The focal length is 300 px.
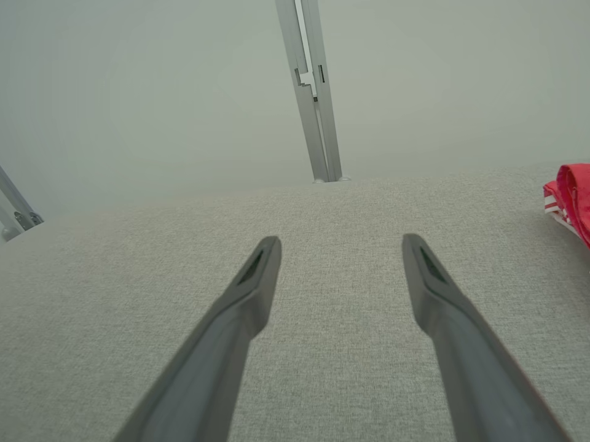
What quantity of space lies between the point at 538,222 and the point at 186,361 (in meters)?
0.340

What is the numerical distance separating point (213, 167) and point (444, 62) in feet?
2.000

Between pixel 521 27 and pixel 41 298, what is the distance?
865mm

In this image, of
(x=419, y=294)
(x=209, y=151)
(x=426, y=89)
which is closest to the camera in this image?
(x=419, y=294)

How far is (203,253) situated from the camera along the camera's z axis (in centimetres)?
35.5

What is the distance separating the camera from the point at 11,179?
1.036 meters

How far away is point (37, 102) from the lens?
2.796 ft

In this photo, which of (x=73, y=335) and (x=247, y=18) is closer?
(x=73, y=335)

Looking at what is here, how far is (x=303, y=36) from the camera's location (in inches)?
24.54

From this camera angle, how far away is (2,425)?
239 mm

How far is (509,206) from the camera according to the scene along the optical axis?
1.014 feet

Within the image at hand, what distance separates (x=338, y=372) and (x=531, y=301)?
154mm

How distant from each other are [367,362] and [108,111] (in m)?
0.897

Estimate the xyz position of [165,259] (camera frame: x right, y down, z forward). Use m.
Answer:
(-0.147, 0.044, 0.363)

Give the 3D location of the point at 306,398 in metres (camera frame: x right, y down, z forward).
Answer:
(0.007, 0.115, 0.196)

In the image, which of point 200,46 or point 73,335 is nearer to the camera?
point 73,335

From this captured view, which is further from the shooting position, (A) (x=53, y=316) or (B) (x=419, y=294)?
(A) (x=53, y=316)

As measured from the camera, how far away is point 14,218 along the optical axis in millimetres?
1014

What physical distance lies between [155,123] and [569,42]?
36.96 inches

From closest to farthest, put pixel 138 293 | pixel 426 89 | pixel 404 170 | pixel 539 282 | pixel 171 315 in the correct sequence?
pixel 539 282 → pixel 171 315 → pixel 138 293 → pixel 426 89 → pixel 404 170

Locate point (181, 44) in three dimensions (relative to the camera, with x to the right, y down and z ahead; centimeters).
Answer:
(-24.9, -39.0, 68.8)

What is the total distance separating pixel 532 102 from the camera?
58.2cm

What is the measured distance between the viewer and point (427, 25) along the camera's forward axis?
55.8cm
